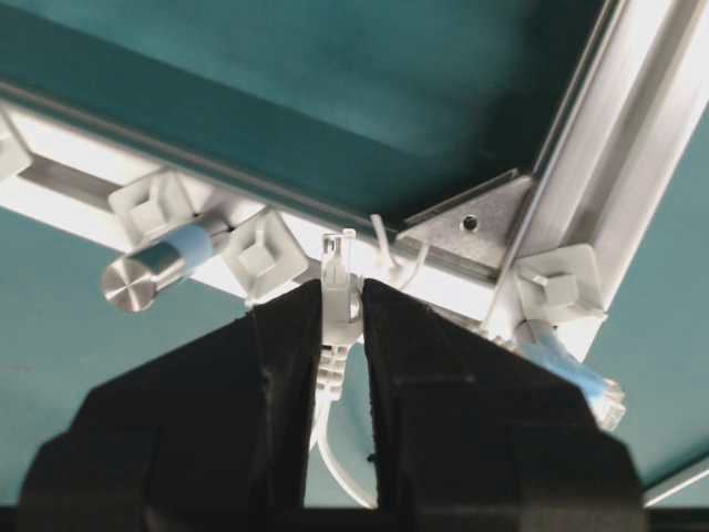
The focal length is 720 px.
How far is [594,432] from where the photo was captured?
0.077 metres

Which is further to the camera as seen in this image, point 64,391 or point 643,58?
point 64,391

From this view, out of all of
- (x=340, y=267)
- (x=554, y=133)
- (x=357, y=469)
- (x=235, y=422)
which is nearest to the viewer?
(x=235, y=422)

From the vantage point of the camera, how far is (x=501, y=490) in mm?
69

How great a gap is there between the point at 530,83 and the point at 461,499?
167 mm

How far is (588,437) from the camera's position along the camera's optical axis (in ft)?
0.250

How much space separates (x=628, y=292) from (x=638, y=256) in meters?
0.011

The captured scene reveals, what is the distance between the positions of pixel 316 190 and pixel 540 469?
163 millimetres

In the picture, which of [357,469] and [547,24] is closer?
[547,24]

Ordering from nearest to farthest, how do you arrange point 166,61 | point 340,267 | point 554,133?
point 340,267 < point 554,133 < point 166,61

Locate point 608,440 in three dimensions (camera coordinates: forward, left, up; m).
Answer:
(0.075, -0.027, -0.017)

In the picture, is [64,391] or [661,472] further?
[64,391]

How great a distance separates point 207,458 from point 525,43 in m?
0.173

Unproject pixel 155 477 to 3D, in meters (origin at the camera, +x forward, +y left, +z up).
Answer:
(0.070, 0.019, -0.020)

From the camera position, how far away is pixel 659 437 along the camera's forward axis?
0.230 meters

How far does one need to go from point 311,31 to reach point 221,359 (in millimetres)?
148

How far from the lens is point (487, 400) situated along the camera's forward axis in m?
0.083

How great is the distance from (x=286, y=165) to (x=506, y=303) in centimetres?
8.2

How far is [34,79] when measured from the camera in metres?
0.231

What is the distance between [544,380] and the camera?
8.8 cm

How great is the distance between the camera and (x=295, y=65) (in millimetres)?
219

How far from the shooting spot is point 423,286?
7.67 inches

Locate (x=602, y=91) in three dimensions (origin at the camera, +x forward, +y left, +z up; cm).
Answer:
(17.8, -6.2, 4.6)
